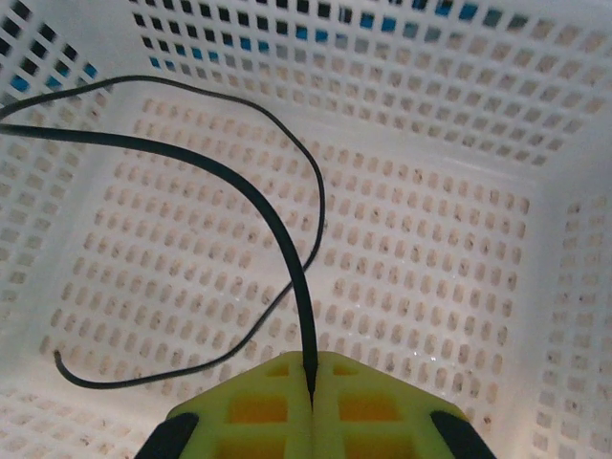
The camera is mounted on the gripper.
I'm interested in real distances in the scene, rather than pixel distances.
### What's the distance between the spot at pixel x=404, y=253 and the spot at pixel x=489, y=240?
5.1 cm

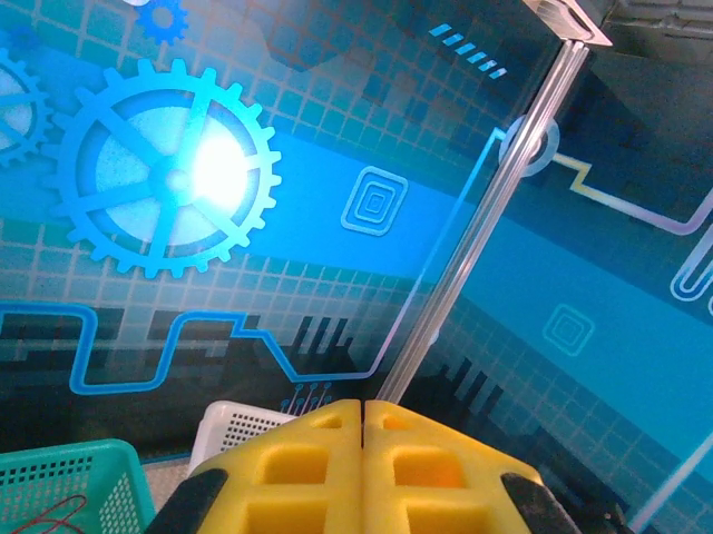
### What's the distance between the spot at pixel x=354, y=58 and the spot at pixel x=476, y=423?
72.0 cm

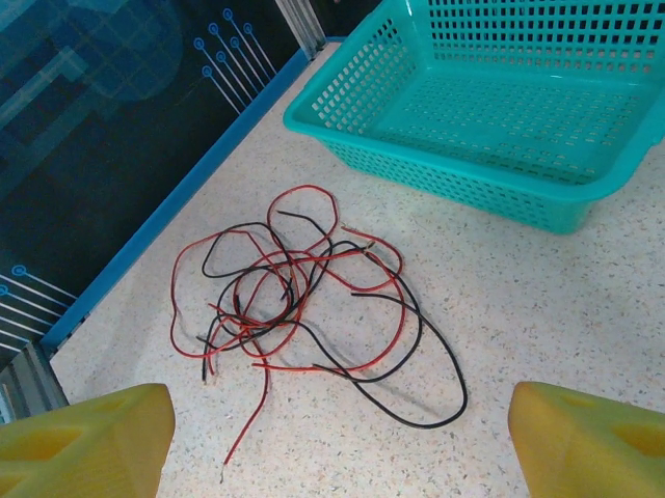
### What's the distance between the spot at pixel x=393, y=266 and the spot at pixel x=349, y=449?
17.9 cm

